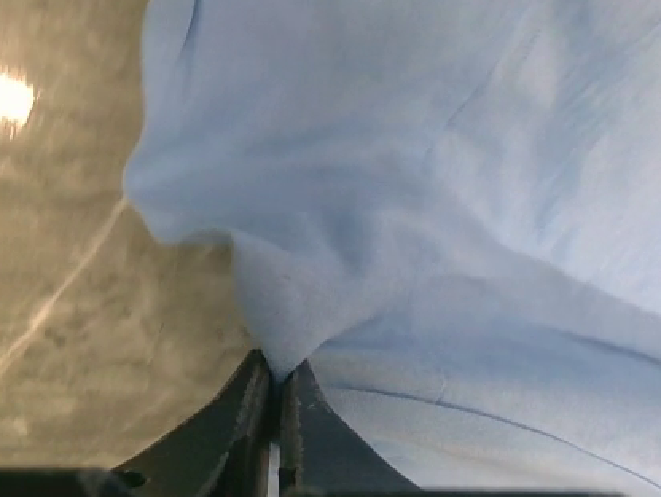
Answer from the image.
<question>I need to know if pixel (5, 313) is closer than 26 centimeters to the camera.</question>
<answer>yep</answer>
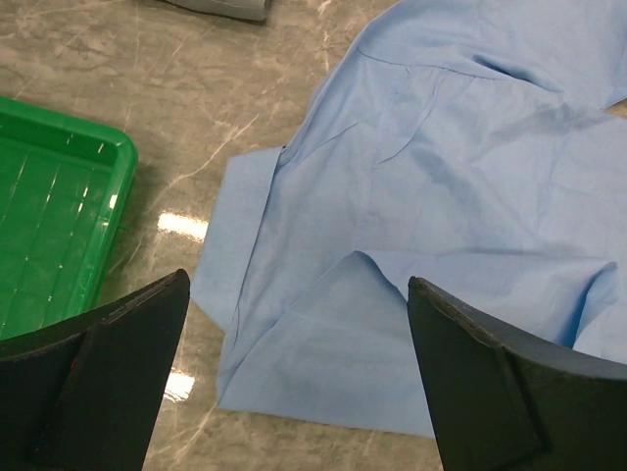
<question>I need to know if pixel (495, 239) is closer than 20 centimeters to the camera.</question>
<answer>nope</answer>
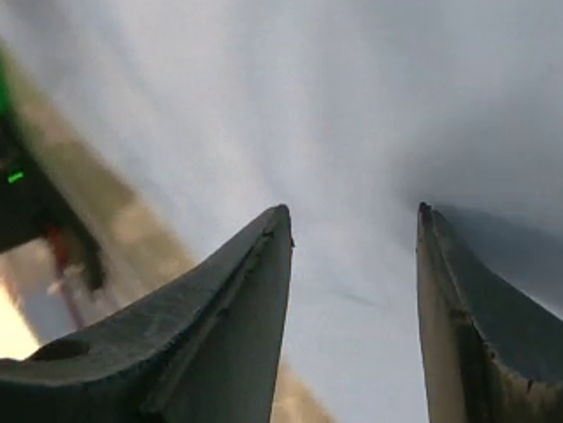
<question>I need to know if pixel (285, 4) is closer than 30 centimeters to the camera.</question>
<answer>yep</answer>
